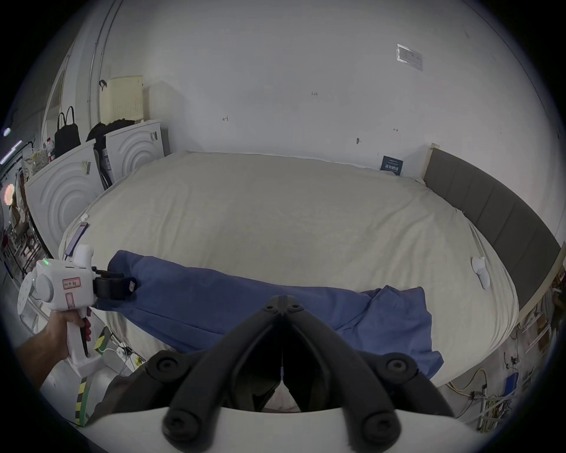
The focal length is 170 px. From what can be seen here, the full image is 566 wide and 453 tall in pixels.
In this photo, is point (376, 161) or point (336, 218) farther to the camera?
point (376, 161)

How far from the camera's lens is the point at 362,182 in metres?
0.74

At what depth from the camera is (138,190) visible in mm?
573

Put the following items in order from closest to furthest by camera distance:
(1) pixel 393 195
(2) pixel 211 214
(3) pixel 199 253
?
1. (3) pixel 199 253
2. (2) pixel 211 214
3. (1) pixel 393 195

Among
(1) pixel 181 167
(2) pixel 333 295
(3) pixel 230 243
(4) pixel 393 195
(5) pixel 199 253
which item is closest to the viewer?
(2) pixel 333 295

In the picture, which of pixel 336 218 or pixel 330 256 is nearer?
pixel 330 256

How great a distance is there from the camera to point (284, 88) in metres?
0.88

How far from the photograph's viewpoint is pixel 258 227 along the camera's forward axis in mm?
424

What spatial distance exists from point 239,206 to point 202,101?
3.786 ft

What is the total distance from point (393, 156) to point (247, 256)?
1.26m

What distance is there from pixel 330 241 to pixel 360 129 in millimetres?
1002

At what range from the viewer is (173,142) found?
1210mm

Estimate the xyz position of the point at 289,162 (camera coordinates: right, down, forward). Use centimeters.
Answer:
(3.8, -36.9, 91.6)

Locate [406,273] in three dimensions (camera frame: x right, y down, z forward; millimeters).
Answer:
(292, 112, 318)

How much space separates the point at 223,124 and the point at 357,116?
979mm

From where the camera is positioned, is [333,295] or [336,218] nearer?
[333,295]

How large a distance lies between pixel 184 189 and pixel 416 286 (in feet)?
2.64

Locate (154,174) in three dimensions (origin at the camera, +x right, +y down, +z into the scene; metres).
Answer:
(-0.716, -0.290, 0.721)

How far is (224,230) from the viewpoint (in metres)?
0.41

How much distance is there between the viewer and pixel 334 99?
87.5 centimetres

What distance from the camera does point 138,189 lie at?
57.3 cm

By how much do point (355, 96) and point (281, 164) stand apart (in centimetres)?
73.1

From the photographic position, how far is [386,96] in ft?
2.53
